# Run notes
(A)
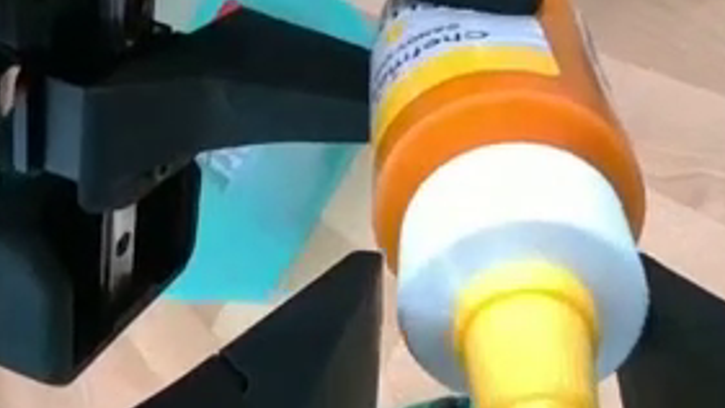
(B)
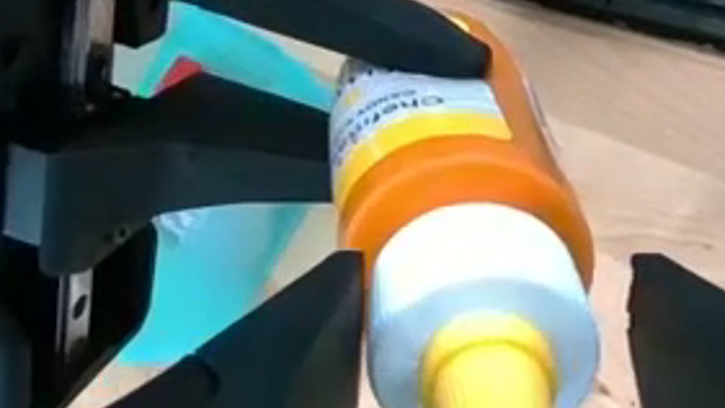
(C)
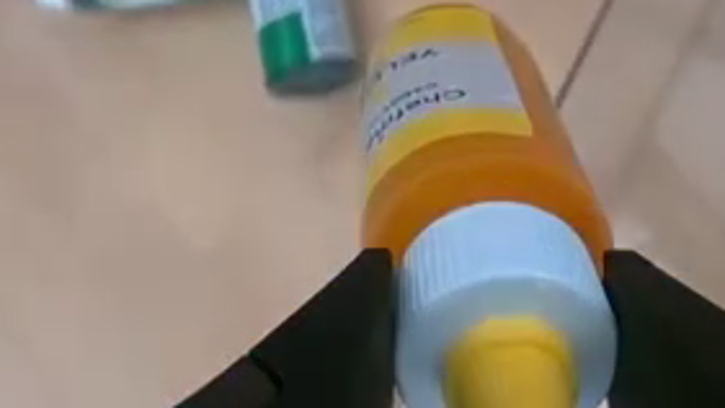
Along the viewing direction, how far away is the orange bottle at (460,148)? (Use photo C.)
Approximately 0.111 m
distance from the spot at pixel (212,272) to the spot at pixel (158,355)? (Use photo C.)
Approximately 0.044 m
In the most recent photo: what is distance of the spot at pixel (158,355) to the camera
Approximately 0.364 m
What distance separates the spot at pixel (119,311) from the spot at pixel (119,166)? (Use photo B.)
Approximately 0.067 m
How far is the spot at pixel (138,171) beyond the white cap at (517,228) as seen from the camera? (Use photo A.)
Approximately 0.074 m
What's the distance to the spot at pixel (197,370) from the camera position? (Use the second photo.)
Approximately 0.073 m
